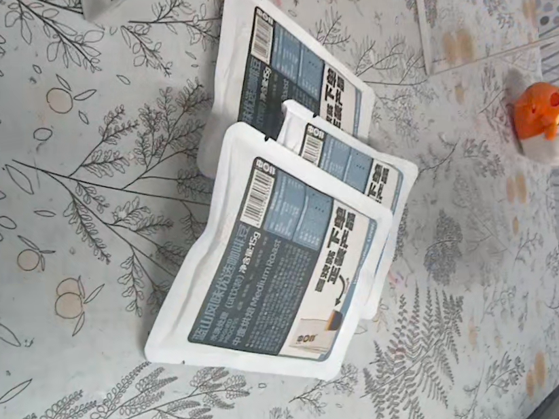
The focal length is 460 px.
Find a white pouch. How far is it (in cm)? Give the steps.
Location: (267, 293)
Edges: (238, 368), (315, 166)
Span in pixels = sqrt((315 - 238)^2 + (368 - 166)^2) = 216 px
Actual span ≈ 9.7 cm
Distance = focal length * actual span / span in pixels = 460 * 9.7 / 216 = 20.7 cm
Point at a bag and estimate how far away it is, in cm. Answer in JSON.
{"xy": [272, 64], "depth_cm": 23.9}
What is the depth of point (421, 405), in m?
0.340
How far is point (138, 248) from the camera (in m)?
0.187
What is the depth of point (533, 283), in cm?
55.4
